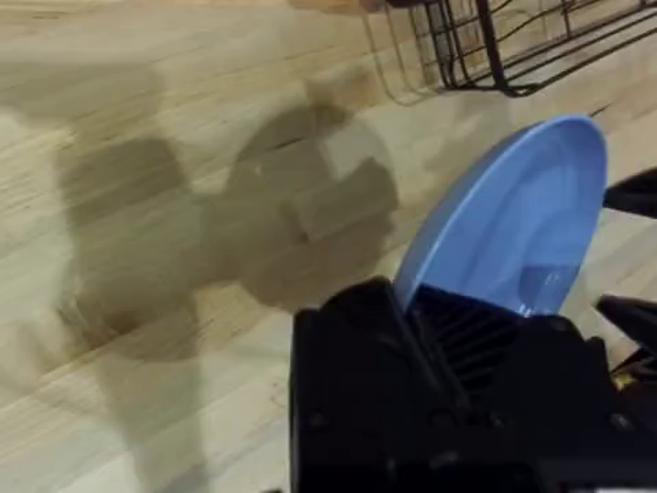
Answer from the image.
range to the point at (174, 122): 0.378 m
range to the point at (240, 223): 0.418 m
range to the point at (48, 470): 0.364 m
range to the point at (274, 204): 0.431 m
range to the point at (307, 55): 0.428 m
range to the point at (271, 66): 0.413 m
